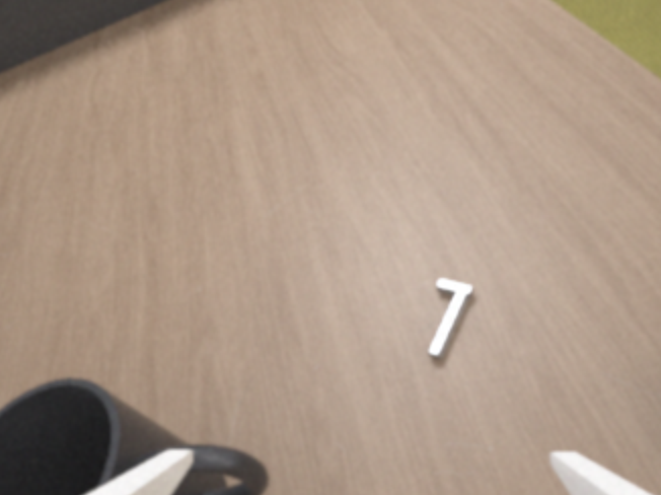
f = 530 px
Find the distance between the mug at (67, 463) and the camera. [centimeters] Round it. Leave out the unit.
25

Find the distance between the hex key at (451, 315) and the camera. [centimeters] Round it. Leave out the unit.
26

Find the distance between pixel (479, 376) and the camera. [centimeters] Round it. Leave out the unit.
25

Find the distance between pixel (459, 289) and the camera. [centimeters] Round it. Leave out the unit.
27

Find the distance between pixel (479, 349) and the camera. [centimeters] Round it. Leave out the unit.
25

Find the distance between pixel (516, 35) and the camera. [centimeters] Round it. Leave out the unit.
41

